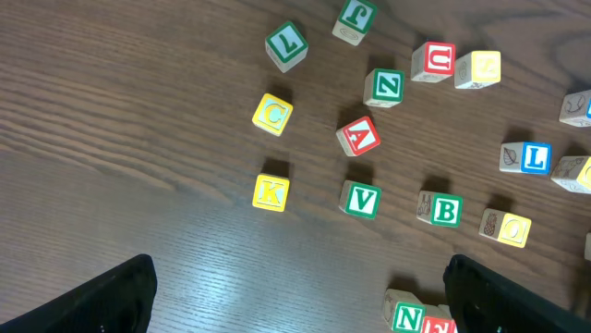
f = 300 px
Quick one: depth of the surface at column 367, row 69 in inches? A rough figure will do. Answer in a sentence.
Looking through the camera, the surface at column 367, row 69 is about 12 inches away.
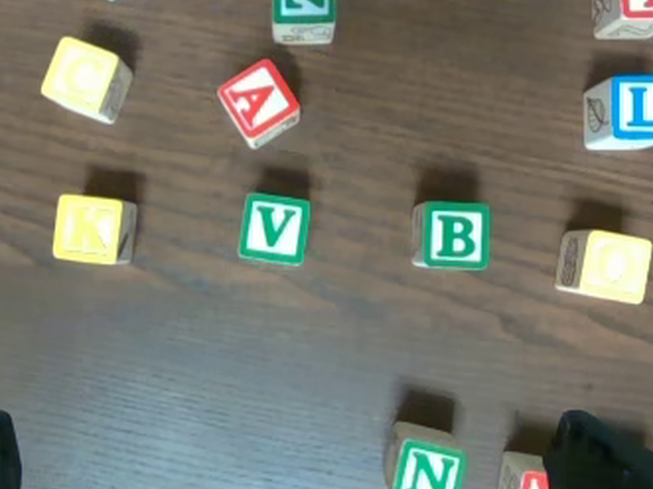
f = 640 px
Quick one: depth of the surface at column 440, row 162 in inches? A rough figure will do. Answer in a sentence.
Looking through the camera, the surface at column 440, row 162 is about 13 inches away.
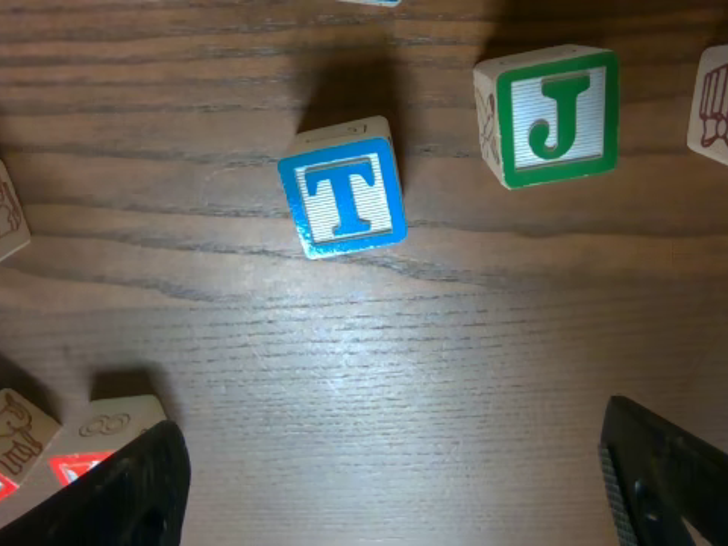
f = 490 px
Quick one: depth of the surface at column 219, row 492 in inches? A rough figure will do. Answer in a sentence.
Looking through the camera, the surface at column 219, row 492 is about 9 inches away.
